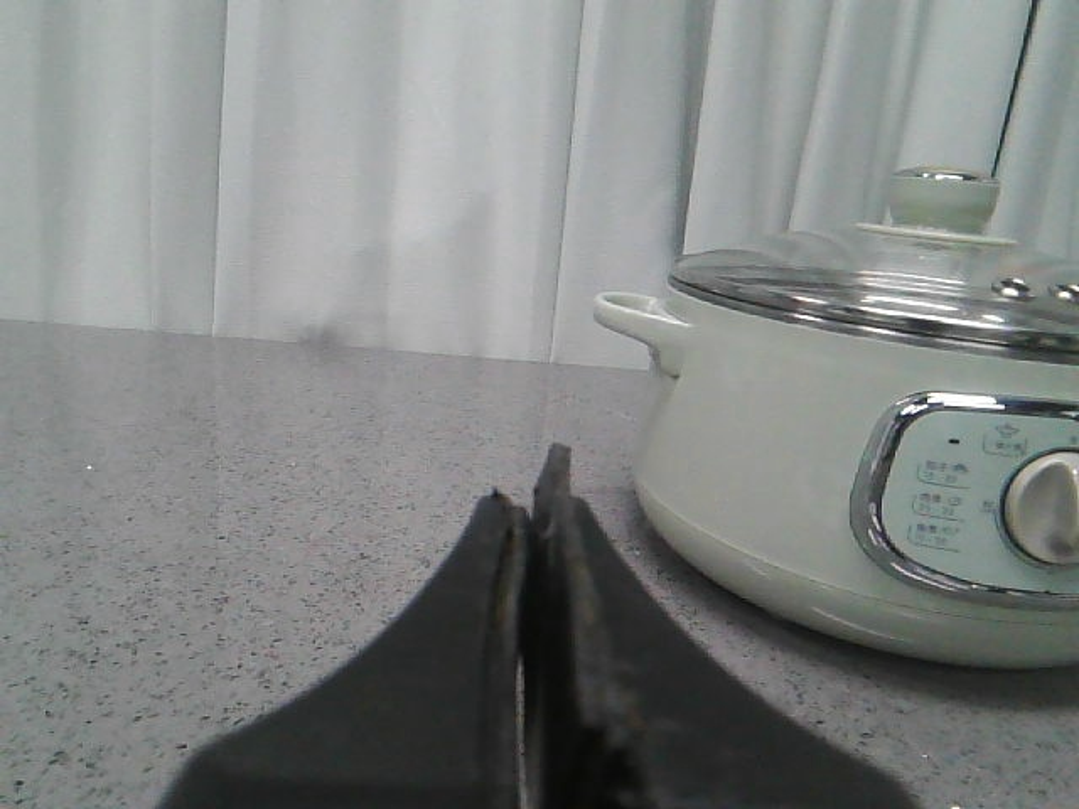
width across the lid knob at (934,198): 2.7cm
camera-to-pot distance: 30.2cm
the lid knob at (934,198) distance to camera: 37.3cm
